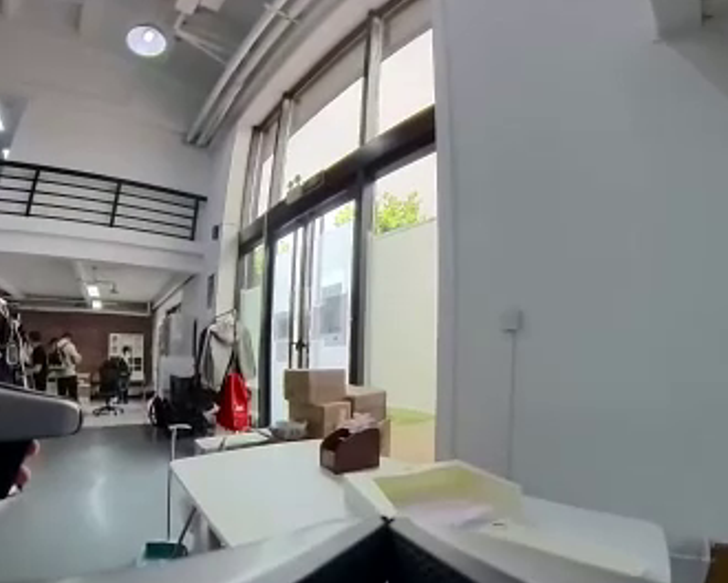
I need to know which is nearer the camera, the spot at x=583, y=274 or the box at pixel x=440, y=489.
the box at pixel x=440, y=489
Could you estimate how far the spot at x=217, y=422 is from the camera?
about 10.3 feet
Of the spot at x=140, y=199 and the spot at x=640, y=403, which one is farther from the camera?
the spot at x=140, y=199
